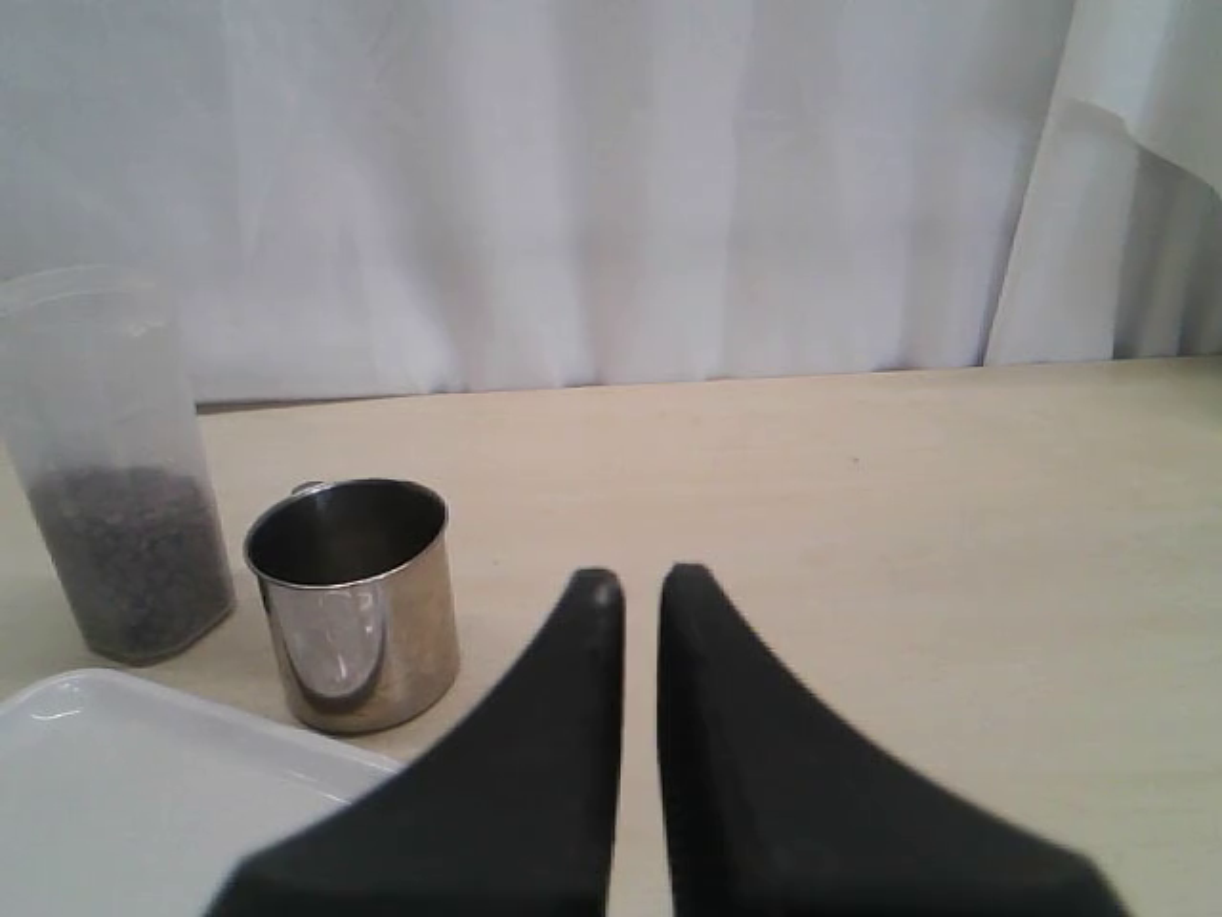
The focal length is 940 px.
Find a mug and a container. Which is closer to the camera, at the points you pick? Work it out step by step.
Mug: at (346, 554), depth ≈ 44.2 cm
Container: at (100, 428), depth ≈ 39.5 cm
Compare the depths: 39.5 < 44.2
Closer to the camera: container
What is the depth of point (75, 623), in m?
0.479
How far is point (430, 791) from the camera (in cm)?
6.6
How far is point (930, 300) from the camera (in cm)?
72.0
